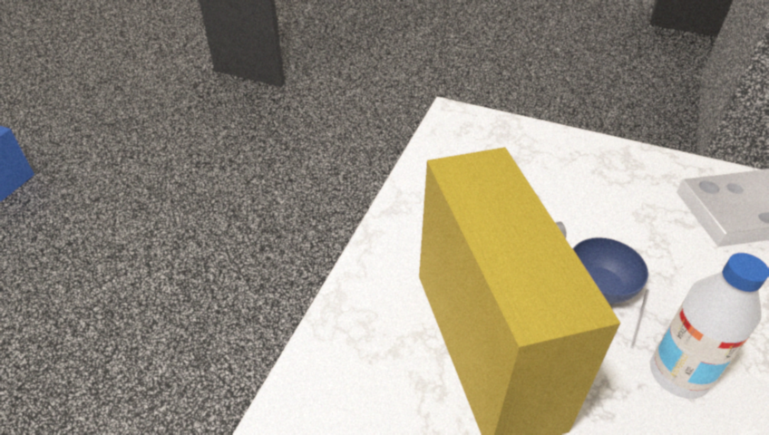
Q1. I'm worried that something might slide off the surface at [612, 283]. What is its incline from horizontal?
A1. 0 deg

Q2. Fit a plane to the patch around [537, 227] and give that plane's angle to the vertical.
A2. 90 deg

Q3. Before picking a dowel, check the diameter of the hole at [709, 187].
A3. 0.024 m

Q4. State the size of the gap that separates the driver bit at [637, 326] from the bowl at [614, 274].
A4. 0.014 m

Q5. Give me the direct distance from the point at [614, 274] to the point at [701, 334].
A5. 0.166 m

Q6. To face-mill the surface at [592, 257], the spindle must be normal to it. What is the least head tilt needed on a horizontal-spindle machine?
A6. 38 deg

